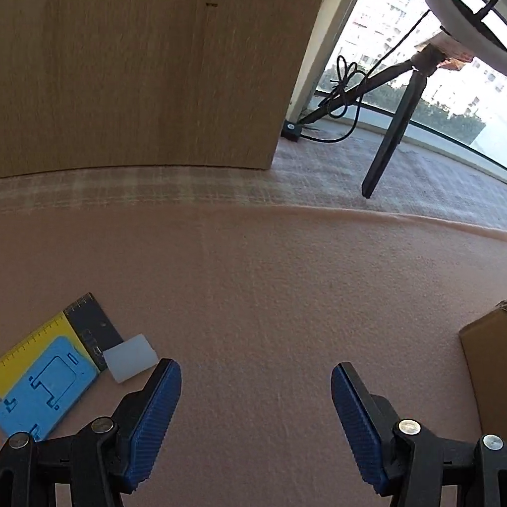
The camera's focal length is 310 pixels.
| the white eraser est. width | 2.1 cm. |
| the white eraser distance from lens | 16.4 cm. |
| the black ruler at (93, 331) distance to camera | 17.3 cm. |
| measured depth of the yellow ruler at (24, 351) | 15.2 cm. |
